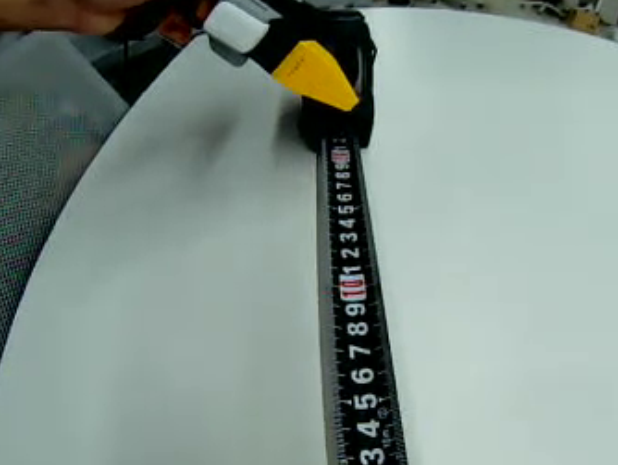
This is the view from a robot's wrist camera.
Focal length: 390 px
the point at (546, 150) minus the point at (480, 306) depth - 0.084 m
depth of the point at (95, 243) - 0.235 m
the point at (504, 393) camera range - 0.131 m
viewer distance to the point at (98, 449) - 0.139 m
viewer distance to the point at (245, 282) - 0.190 m
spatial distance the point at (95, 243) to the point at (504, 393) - 0.251 m
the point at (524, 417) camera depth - 0.123 m
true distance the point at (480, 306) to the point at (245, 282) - 0.112 m
